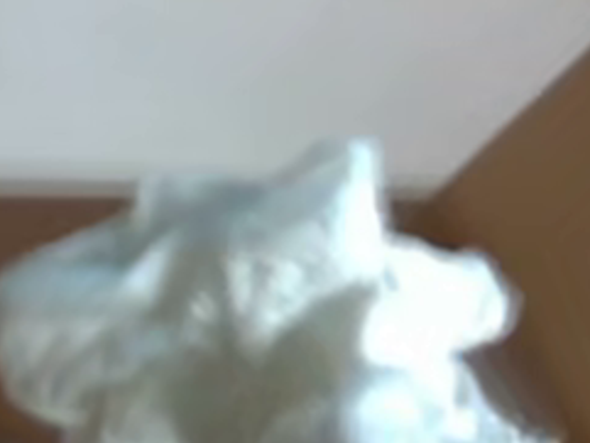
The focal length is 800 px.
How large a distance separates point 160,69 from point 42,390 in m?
0.495

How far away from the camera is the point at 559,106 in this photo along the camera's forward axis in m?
0.885

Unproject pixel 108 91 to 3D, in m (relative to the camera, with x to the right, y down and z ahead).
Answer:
(-0.134, -0.093, 0.563)

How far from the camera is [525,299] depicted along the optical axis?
90.7 cm

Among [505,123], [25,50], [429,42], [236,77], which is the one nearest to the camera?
[25,50]

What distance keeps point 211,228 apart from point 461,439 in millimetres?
39

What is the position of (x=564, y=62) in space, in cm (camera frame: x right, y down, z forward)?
(28.1, -16.7, 86.0)

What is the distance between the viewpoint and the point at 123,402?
0.299 feet

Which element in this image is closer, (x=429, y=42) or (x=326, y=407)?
(x=326, y=407)

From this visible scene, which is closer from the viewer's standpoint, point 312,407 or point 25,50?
point 312,407

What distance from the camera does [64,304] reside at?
0.098 metres

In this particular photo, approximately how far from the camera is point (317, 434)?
0.272 ft

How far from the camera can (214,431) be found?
0.088 metres

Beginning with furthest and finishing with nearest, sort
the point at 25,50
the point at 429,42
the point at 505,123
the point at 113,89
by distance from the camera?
1. the point at 505,123
2. the point at 429,42
3. the point at 113,89
4. the point at 25,50

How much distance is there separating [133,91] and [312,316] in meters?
0.507

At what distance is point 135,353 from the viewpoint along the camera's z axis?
93mm

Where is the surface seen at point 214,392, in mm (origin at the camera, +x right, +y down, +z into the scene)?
(-9, 19, 89)

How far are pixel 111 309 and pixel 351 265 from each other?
0.098 ft

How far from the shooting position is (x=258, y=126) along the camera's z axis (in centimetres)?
68.7

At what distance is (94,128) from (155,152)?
0.073 m

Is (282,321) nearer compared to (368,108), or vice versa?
(282,321)

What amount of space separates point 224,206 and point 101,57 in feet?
1.509

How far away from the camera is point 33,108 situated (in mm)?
539
